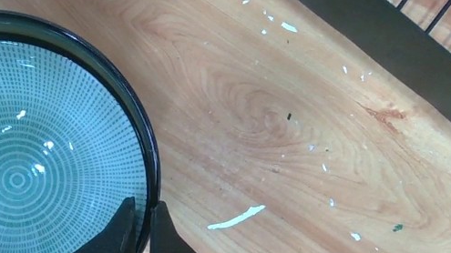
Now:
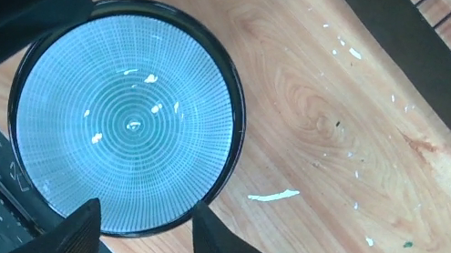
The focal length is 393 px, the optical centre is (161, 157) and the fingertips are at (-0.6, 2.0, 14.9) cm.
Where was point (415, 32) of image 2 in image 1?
out of view
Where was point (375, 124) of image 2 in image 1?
[332, 104]
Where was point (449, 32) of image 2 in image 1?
out of view
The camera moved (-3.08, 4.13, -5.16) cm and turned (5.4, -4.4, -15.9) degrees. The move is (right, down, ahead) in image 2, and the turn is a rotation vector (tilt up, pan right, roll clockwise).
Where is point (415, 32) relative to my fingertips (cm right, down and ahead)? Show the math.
Same point in image 1: out of view, so can't triangulate
Depth ≈ 19.7 cm
Right of the camera ≈ 12.9 cm
Down from the camera ≈ -6.3 cm
From the fingertips = (right, down, depth) − fingertips = (12.9, -6.3, 19.7) − (-0.6, 2.0, 14.9) = (13.5, -8.3, 4.8) cm
If I closed now, would that point be between the fingertips? no
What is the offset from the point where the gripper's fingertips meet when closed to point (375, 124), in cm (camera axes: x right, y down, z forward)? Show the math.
Same point in image 1: (332, 104)
Lens distortion: small
Without the rotation = (332, 104) rotated by (-5.4, 4.4, 15.9) degrees = (372, 194)
Parallax in y = 194 − 124 = 70 px
Pixels from centre = 194 − 157 = 37 px
Depth = (focal length × move down − pixels from centre × move ahead) ÷ parallax = (393 × 4.13 − 37 × (-5.16)) ÷ 70 = (1623.09 − (-190.92)) ÷ 70 = 1814.01 ÷ 70 = 25.9 cm
Right of the camera ≈ 14.3 cm
Down from the camera ≈ -2.2 cm
From the fingertips = (right, down, depth) − fingertips = (14.3, -2.2, 25.9) − (-0.6, 2.0, 14.9) = (14.9, -4.2, 11.0) cm
If I closed now, would that point be between the fingertips? no
